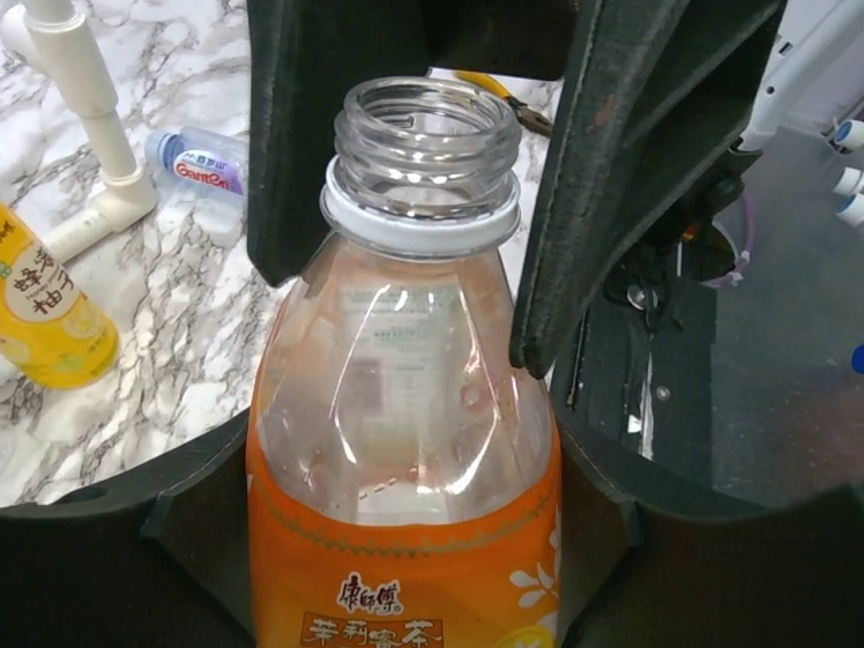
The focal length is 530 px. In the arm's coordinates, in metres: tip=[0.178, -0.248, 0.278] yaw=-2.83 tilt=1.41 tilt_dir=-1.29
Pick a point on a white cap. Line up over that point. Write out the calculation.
White cap: at (448, 236)
Going straight down, the gripper lands at: (412, 397)
Gap right in the image ≈ -0.002 m
Gap up in the image ≈ -0.011 m, after correcting for the viewing angle (in raw pixels, the point is above the landing spot)
Image right, in the arm's axes = (cos(yaw), sin(yaw)) = (cos(-2.83), sin(-2.83)) = (-0.952, -0.307)
Image up, in the arm's axes = (-sin(yaw), cos(yaw)) = (0.307, -0.952)
Move = gap right * image right + gap up * image up = -0.002 * (-0.952, -0.307) + (-0.011) * (0.307, -0.952) = (-0.001, 0.011) m
New position = tip + move = (0.178, -0.248) + (-0.001, 0.011) = (0.177, -0.237) m
Length of the move = sqrt((-0.001)^2 + 0.011^2) = 0.011 m
Already lined up (within 0.02 m)? 0.011 < 0.02, so yes
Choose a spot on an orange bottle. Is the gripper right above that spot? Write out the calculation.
Orange bottle: at (402, 459)
Going straight down, the gripper lands at: (412, 397)
Gap right in the image ≈ -0.006 m
Gap up in the image ≈ -0.036 m
Image right, in the arm's axes = (cos(yaw), sin(yaw)) = (cos(-2.83), sin(-2.83)) = (-0.952, -0.307)
Image up, in the arm's axes = (-sin(yaw), cos(yaw)) = (0.307, -0.952)
Move = gap right * image right + gap up * image up = -0.006 * (-0.952, -0.307) + (-0.036) * (0.307, -0.952) = (-0.005, 0.036) m
New position = tip + move = (0.178, -0.248) + (-0.005, 0.036) = (0.173, -0.212) m
Length of the move = sqrt((-0.005)^2 + 0.036^2) = 0.036 m
Lined up (within 0.02 m)? 0.036 >= 0.02, so no
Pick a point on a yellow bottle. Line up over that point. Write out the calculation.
Yellow bottle: at (58, 336)
Going straight down, the gripper lands at: (412, 397)
Gap right in the image ≈ -0.211 m
Gap up in the image ≈ 0.109 m
Image right, in the arm's axes = (cos(yaw), sin(yaw)) = (cos(-2.83), sin(-2.83)) = (-0.952, -0.307)
Image up, in the arm's axes = (-sin(yaw), cos(yaw)) = (0.307, -0.952)
Move = gap right * image right + gap up * image up = -0.211 * (-0.952, -0.307) + 0.109 * (0.307, -0.952) = (0.234, -0.039) m
New position = tip + move = (0.178, -0.248) + (0.234, -0.039) = (0.412, -0.287) m
Length of the move = sqrt(0.234^2 + (-0.039)^2) = 0.237 m
Already lined up (within 0.02 m)? 0.237 >= 0.02, so no
